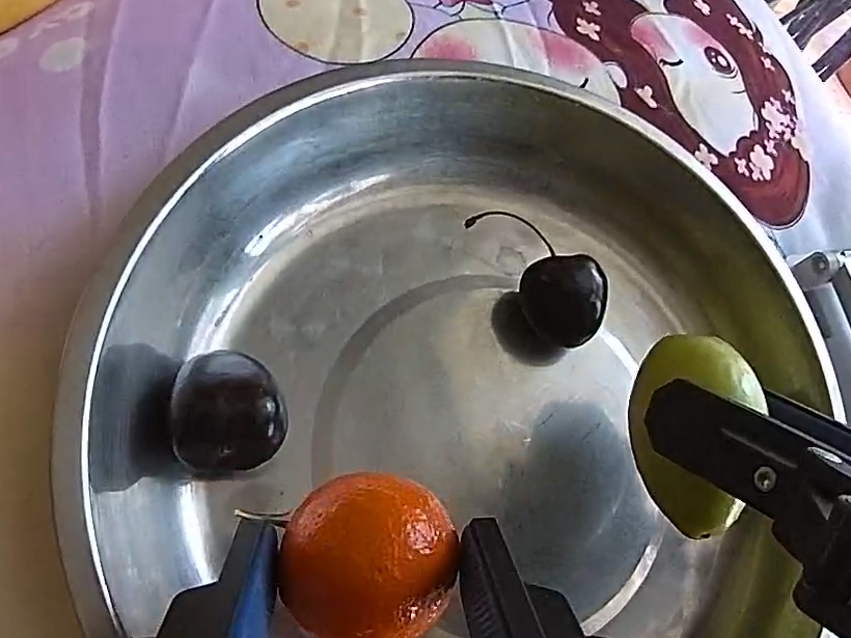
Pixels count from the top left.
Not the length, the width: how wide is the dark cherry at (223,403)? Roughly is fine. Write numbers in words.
Three centimetres

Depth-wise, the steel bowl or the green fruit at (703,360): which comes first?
The green fruit

